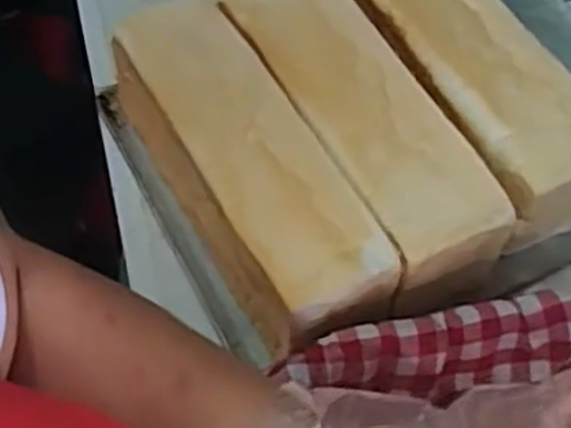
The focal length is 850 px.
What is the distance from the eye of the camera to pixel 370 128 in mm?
620

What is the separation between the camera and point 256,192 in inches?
23.15

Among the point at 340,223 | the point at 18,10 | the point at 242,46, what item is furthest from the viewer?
the point at 18,10

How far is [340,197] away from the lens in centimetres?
58.8

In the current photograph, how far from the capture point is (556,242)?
0.704m

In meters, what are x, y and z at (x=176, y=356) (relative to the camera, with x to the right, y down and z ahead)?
(-0.051, 0.066, 0.391)

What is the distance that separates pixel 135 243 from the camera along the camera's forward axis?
0.679m

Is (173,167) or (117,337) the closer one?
(117,337)

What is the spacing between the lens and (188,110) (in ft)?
2.024

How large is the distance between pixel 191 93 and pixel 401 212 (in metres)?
0.178

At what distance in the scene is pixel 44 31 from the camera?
1048 millimetres

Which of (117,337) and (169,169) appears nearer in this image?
(117,337)

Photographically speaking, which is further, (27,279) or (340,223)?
(340,223)

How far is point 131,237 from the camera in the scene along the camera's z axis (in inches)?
26.83

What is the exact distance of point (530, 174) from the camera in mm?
617

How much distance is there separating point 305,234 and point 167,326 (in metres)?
0.188

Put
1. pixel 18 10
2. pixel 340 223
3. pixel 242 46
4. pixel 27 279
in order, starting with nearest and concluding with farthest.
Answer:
pixel 27 279 < pixel 340 223 < pixel 242 46 < pixel 18 10

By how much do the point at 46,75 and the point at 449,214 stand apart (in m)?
0.674

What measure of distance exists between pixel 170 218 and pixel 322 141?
6.58 inches

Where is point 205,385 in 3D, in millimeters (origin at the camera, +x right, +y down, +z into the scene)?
(-37, 78, 387)

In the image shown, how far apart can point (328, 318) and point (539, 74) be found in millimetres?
250

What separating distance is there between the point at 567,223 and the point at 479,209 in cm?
14.6

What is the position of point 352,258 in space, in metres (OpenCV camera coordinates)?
(0.044, 0.030, 0.566)
